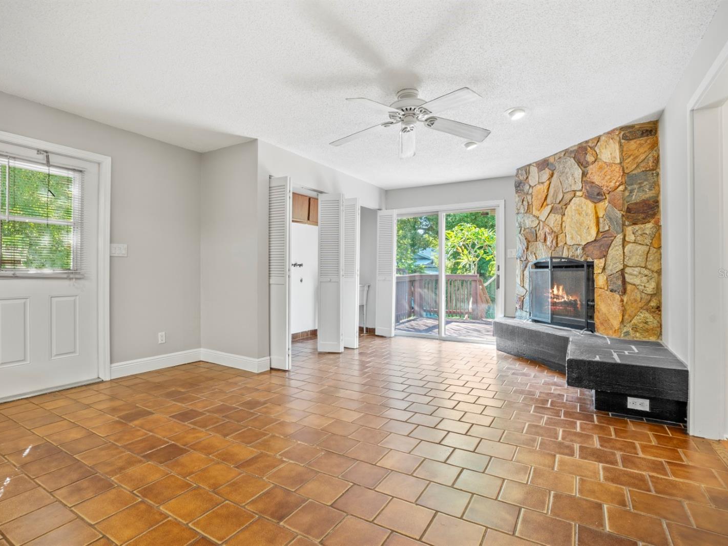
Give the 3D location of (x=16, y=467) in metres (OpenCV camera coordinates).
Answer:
(-1.84, 1.03, 2.02)

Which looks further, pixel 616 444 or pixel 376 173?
pixel 376 173

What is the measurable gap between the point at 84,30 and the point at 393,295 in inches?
188

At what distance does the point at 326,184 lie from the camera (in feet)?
17.0

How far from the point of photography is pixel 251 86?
9.52 ft

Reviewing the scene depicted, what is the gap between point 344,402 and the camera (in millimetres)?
3077

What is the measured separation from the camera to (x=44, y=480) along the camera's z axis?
1.90 m

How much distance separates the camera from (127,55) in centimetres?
246

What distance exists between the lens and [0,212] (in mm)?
2997

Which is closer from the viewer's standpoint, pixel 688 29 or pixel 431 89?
pixel 688 29

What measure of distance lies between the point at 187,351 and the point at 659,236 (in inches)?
190

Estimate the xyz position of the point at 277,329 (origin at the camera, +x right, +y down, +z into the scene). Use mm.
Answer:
(-923, 601, 4151)

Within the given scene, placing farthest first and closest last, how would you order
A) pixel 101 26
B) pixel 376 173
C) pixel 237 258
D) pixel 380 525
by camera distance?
pixel 376 173
pixel 237 258
pixel 101 26
pixel 380 525

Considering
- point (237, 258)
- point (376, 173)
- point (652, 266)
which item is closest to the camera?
point (652, 266)

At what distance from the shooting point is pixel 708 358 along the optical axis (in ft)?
8.00

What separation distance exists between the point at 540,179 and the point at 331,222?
103 inches

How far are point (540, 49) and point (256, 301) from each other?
10.5 ft

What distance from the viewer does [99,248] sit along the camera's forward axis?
3600 mm

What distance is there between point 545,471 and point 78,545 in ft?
6.88

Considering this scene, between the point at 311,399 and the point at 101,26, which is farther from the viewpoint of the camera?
the point at 311,399

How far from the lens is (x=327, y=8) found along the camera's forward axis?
80.1 inches

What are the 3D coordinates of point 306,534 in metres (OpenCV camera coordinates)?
(-0.22, 1.02, 1.52)

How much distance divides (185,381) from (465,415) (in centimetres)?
257
